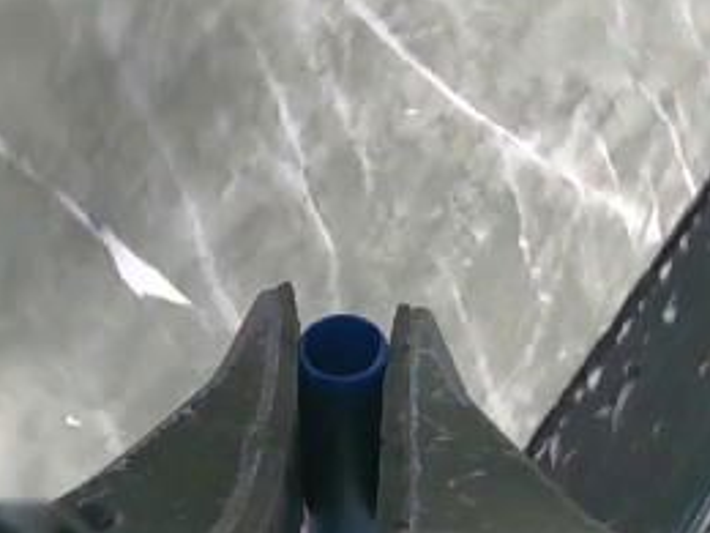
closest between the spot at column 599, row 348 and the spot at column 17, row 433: the spot at column 17, row 433
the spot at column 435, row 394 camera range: 10.5 cm
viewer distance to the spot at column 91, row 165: 23.0 cm
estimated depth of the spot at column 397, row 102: 26.1 cm
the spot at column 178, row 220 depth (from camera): 24.0 cm
